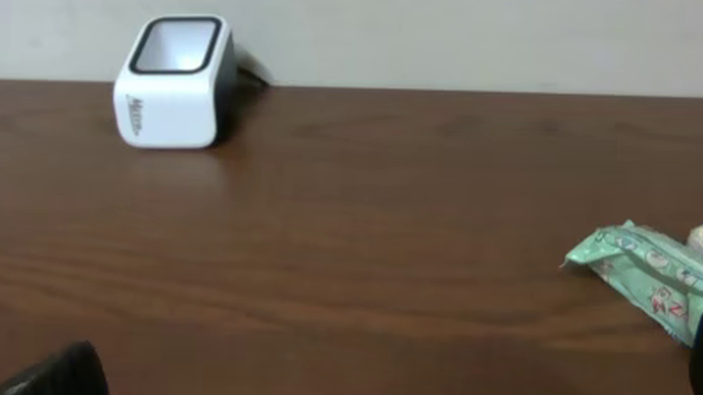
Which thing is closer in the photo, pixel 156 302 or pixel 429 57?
pixel 156 302

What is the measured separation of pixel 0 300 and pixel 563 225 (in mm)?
366

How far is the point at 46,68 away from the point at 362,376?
558 millimetres

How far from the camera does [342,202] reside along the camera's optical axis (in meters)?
0.432

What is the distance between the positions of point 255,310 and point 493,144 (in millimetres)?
261

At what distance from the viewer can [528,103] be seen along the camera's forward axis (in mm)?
562

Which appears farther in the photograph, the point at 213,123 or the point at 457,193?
the point at 213,123

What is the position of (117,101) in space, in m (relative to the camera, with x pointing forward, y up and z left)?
(0.490, 0.081, 0.196)

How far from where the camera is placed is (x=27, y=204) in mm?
451

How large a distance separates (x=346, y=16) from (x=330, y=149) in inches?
6.16

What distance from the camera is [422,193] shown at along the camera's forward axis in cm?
43.8

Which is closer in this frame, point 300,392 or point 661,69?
point 300,392

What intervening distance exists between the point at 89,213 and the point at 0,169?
12.5 cm

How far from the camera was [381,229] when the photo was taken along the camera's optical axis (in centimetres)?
40.2

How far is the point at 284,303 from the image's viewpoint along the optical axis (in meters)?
0.348

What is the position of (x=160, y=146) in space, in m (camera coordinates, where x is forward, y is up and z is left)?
(0.510, 0.045, 0.166)

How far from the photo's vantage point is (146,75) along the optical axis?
48.9 centimetres

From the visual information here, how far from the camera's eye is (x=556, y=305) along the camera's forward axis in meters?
0.333

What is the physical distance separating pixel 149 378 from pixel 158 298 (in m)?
0.061

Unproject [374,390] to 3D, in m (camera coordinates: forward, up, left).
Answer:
(0.293, -0.097, -0.012)

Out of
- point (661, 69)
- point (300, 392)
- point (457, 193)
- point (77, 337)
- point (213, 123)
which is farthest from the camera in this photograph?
point (661, 69)

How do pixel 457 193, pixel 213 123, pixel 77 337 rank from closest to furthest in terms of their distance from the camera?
1. pixel 77 337
2. pixel 457 193
3. pixel 213 123

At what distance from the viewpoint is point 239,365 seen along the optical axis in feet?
1.022
